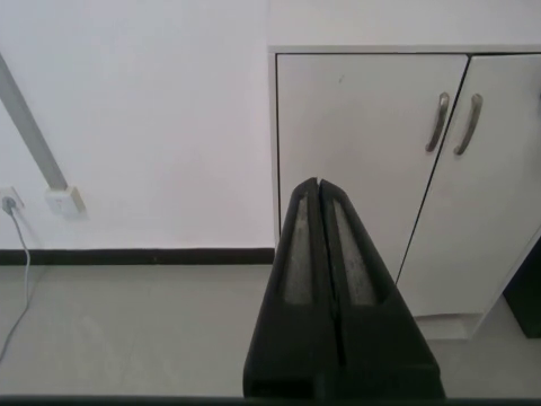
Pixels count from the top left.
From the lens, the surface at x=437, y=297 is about 94 cm away.
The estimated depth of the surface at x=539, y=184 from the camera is 68 cm.
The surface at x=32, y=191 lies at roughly 113 cm from the camera.
